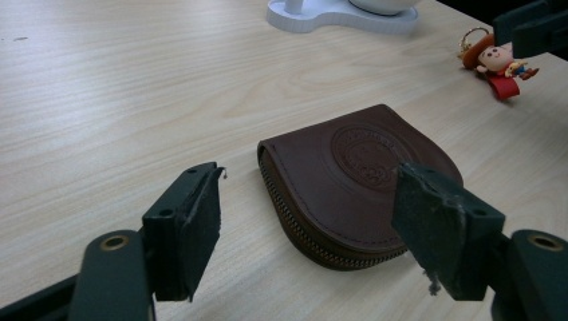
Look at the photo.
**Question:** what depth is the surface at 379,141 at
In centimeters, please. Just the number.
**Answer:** 17.4

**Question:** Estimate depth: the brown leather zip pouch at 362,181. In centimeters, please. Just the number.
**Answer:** 15.0

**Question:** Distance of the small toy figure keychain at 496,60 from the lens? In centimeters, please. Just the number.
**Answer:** 30.8

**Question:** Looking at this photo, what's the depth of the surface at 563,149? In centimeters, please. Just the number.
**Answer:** 26.2

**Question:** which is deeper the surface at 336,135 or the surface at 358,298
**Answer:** surface at 336,135

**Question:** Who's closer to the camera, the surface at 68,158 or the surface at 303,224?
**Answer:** surface at 303,224

